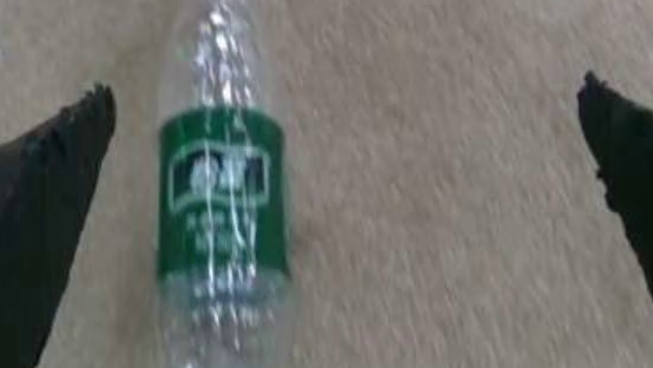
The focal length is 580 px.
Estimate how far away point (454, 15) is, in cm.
32.7
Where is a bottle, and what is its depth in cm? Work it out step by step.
Pixel: (226, 301)
Edges: (159, 152), (283, 146)
Apparent span = √((283 − 159)² + (152 − 146)²) = 124 px
Actual span ≈ 5.4 cm
Depth = focal length × actual span / apparent span = 580 × 5.4 / 124 = 25.3 cm
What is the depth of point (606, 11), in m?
0.32
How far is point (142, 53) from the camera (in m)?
0.33
